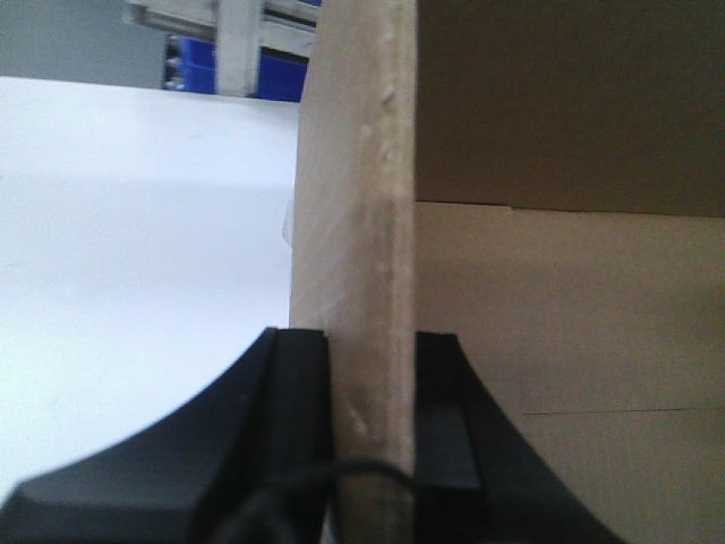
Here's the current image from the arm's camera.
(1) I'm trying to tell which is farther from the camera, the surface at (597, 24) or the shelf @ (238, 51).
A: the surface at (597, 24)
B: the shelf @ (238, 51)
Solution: B
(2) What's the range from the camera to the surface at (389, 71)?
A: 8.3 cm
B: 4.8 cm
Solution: A
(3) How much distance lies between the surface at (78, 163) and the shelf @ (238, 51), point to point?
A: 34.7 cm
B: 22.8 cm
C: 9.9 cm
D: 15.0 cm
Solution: B
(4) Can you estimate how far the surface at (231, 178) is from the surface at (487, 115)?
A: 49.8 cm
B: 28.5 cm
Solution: A
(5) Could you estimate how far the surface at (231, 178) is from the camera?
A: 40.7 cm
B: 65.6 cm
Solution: B
